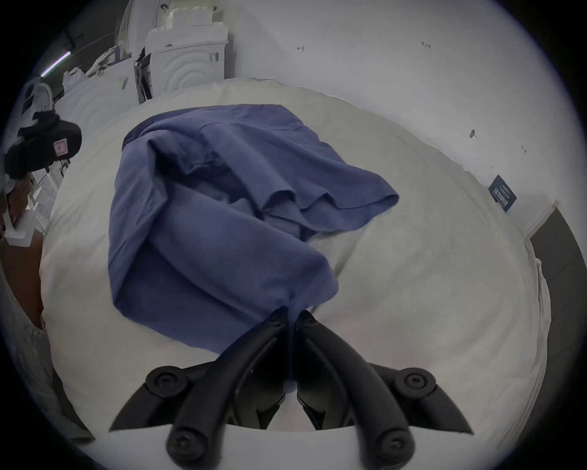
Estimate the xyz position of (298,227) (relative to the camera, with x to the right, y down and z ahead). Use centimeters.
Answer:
(0.4, -0.6, 13.5)

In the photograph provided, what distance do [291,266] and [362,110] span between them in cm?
71.0

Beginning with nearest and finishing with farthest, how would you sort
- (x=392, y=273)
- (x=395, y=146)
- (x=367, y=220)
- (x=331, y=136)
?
(x=392, y=273)
(x=367, y=220)
(x=331, y=136)
(x=395, y=146)

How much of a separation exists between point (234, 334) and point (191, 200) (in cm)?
10.3

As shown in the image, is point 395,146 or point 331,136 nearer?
point 331,136

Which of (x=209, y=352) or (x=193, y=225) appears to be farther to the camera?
(x=193, y=225)

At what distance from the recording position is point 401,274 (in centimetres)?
13.4

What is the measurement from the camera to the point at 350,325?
0.353 ft

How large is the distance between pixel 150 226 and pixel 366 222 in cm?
19.4

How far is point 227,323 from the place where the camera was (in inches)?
3.95

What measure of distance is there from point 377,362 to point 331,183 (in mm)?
164

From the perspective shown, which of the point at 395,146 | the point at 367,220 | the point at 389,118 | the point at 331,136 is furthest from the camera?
the point at 389,118

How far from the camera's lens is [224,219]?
10.9cm

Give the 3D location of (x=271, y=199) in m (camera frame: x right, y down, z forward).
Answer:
(-0.015, -0.025, 0.119)

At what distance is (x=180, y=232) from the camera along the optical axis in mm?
109

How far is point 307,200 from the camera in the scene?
0.156 m

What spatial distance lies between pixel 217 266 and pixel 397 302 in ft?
0.457

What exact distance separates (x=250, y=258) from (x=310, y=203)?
7.8cm

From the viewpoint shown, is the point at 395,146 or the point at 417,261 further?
the point at 395,146

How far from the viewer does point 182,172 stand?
0.483ft

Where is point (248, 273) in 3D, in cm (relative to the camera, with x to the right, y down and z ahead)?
(-2.8, 2.4, 10.4)

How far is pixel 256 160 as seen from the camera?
132mm

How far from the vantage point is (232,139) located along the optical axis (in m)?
0.142
